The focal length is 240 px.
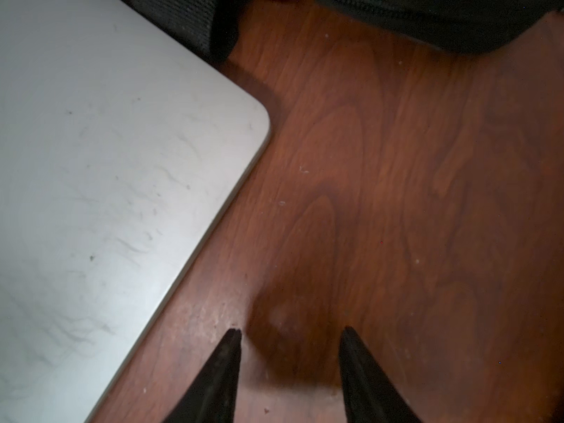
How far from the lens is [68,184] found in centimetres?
10.9

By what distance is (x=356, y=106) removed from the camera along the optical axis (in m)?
0.096

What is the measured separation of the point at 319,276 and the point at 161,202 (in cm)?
7.4

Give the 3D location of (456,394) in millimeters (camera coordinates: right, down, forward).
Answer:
(70, 68, 91)

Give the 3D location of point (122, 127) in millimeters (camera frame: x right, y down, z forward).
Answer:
(-68, -34, 106)

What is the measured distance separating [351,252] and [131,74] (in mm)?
116

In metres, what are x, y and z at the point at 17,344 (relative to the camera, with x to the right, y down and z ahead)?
(-0.120, 0.057, 0.116)

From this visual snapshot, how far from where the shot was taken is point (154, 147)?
0.342 ft

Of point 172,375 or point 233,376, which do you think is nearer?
point 233,376

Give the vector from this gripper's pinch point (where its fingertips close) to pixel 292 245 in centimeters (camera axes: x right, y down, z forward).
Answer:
(-0.2, -3.6, 0.5)

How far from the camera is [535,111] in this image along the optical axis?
86mm

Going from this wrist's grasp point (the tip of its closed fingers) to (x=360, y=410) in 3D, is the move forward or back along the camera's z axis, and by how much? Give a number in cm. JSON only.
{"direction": "back", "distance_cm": 2.2}

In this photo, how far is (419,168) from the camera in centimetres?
9.3

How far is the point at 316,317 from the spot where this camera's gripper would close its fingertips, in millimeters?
12

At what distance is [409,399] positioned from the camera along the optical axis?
0.094 metres

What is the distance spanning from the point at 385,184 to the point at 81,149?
131mm

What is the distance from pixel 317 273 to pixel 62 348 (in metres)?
0.118

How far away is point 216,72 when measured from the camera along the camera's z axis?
10.0 centimetres

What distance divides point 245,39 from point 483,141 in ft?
0.346

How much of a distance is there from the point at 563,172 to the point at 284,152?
0.358 feet

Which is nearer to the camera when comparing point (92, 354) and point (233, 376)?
point (233, 376)

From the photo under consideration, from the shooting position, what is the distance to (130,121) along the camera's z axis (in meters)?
0.105

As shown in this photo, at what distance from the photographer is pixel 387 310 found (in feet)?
0.311

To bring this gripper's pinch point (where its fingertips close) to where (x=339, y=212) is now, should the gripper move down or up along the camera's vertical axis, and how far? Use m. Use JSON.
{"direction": "up", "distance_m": 0.049}
